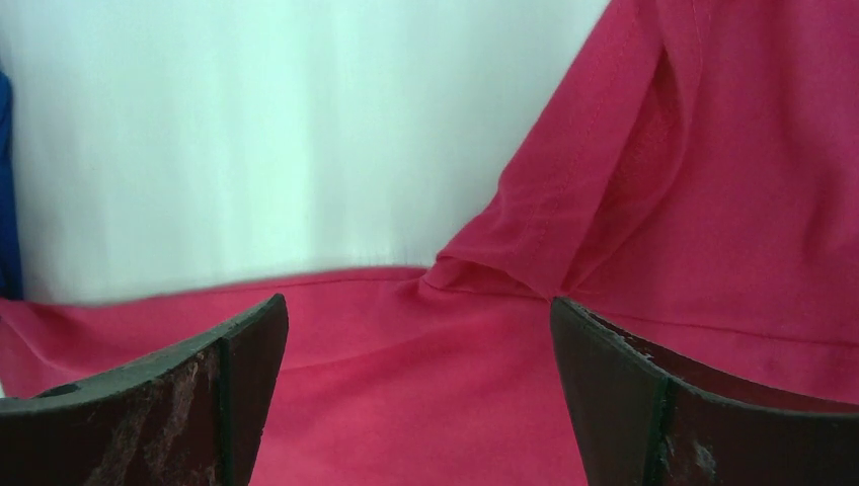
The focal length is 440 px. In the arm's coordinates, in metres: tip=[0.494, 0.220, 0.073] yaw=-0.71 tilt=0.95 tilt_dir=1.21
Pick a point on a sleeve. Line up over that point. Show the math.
Sleeve: pixel (608, 182)
Spot straight below the gripper: (465, 293)
Gap right in the picture ≈ 0.058 m
Gap up in the picture ≈ 0.045 m
Picture right, in the arm's axes = (cos(yaw), sin(yaw)) = (cos(-0.71), sin(-0.71)) = (0.758, -0.652)
Picture up, in the arm's axes = (-sin(yaw), cos(yaw)) = (0.652, 0.758)
Move = gap right × picture right + gap up × picture up = 0.058 × (0.758, -0.652) + 0.045 × (0.652, 0.758) = (0.073, -0.004) m
Target = tip + move = (0.494, 0.220) + (0.073, -0.004) = (0.567, 0.216) m
Length of the move = √(0.073² + (-0.004)²) = 0.073 m
Lined up to begin with (within 0.02 m)? 0.073 ≥ 0.02, so no
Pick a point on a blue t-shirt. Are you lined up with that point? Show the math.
Blue t-shirt: pixel (8, 203)
Spot straight below the gripper: (465, 293)
Gap right in the picture ≈ -0.391 m
Gap up in the picture ≈ 0.056 m
Picture right, in the arm's axes = (cos(yaw), sin(yaw)) = (cos(-0.71), sin(-0.71)) = (0.758, -0.652)
Picture up, in the arm's axes = (-sin(yaw), cos(yaw)) = (0.652, 0.758)
Move = gap right × picture right + gap up × picture up = -0.391 × (0.758, -0.652) + 0.056 × (0.652, 0.758) = (-0.260, 0.297) m
Target = tip + move = (0.494, 0.220) + (-0.260, 0.297) = (0.234, 0.517) m
Length of the move = √((-0.260)² + 0.297²) = 0.395 m
Lined up (within 0.02 m)? 0.395 ≥ 0.02, so no
